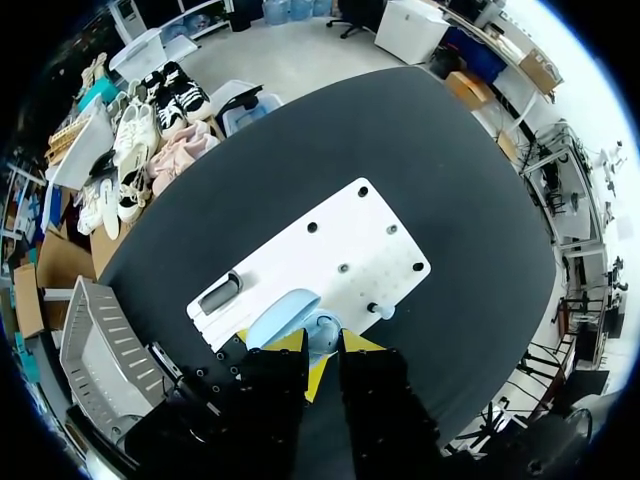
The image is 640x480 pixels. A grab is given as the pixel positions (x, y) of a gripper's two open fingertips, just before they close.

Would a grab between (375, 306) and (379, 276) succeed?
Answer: No

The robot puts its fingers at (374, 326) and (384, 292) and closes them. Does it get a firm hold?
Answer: Yes

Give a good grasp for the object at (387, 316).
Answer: [[375, 324], [380, 294]]

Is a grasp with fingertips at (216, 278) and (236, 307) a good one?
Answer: Yes

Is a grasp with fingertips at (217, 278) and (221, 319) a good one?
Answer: Yes

